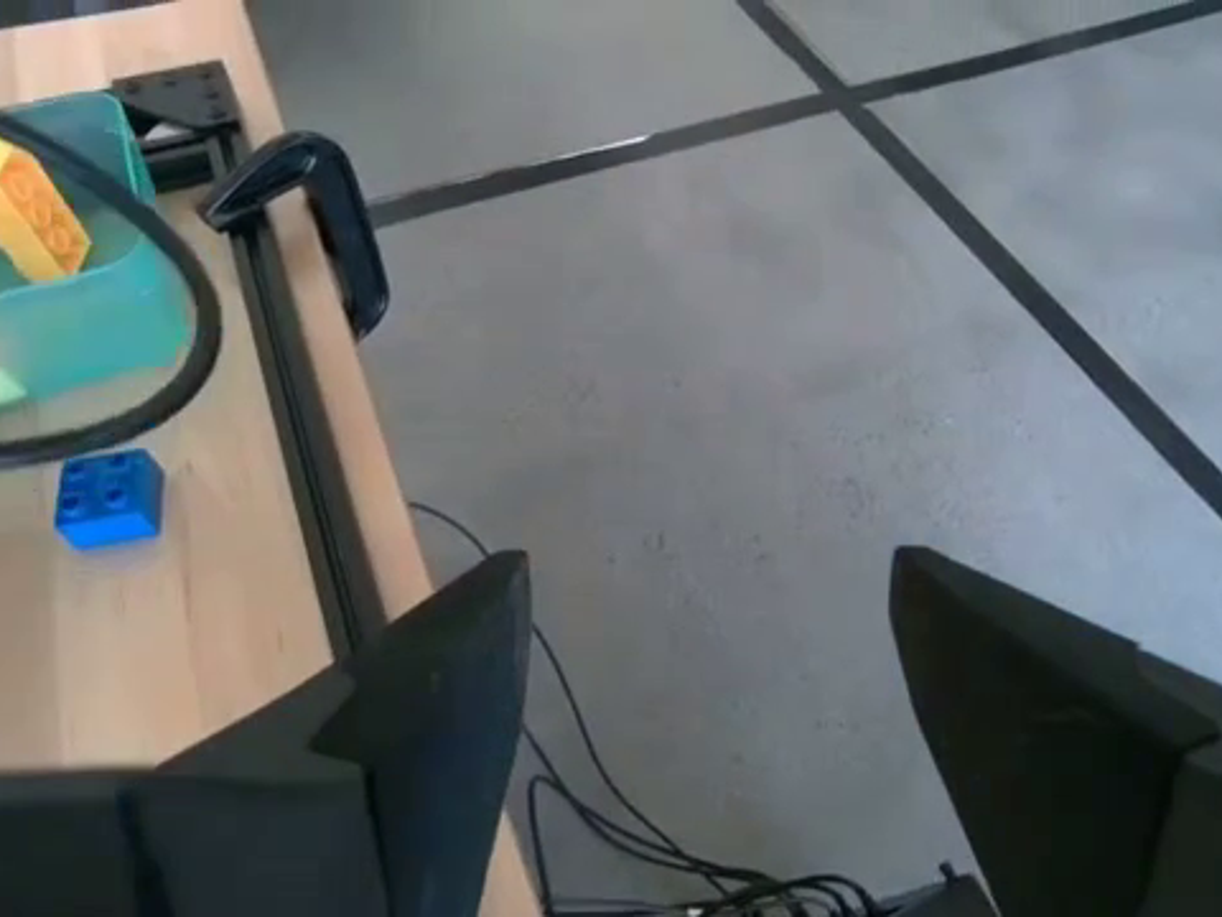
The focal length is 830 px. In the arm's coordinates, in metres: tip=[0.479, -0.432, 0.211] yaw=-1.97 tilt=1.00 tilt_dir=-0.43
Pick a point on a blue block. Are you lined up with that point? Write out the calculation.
Blue block: at (110, 495)
Going straight down, the gripper lands at: (643, 883)
Gap right in the image ≈ -0.214 m
Gap up in the image ≈ 0.132 m
Image right, in the arm's axes = (cos(yaw), sin(yaw)) = (cos(-1.97), sin(-1.97)) = (-0.389, -0.921)
Image up, in the arm's axes = (-sin(yaw), cos(yaw)) = (0.921, -0.389)
Move = gap right * image right + gap up * image up = -0.214 * (-0.389, -0.921) + 0.132 * (0.921, -0.389) = (0.205, 0.146) m
Target = tip + move = (0.479, -0.432) + (0.205, 0.146) = (0.684, -0.286) m
Length of the move = sqrt(0.205^2 + 0.146^2) = 0.252 m
Lined up (within 0.02 m)? 0.252 >= 0.02, so no
